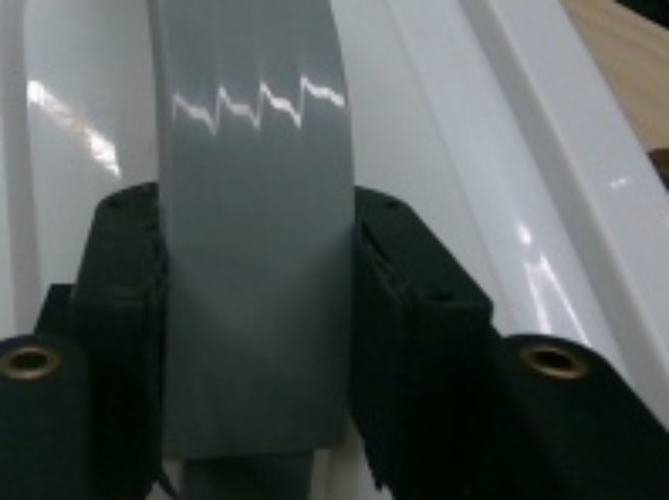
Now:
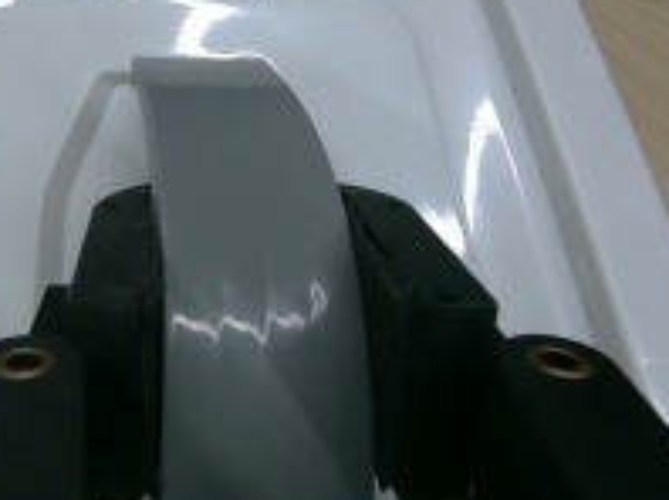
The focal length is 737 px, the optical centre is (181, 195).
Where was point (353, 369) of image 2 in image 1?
moved
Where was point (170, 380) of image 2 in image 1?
moved
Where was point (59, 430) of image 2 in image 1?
on the gripper
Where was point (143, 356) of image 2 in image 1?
on the gripper
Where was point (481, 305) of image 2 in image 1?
on the gripper
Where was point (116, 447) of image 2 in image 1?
on the gripper
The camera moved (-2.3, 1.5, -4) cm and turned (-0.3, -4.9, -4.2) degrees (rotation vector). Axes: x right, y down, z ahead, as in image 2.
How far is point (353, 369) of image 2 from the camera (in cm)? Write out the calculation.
Match in image 1: it moved, so can't triangulate
Depth by eye ~ 8.4 cm
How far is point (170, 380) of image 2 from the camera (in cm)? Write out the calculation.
Match in image 1: it moved, so can't triangulate
Depth by eye ~ 8.1 cm
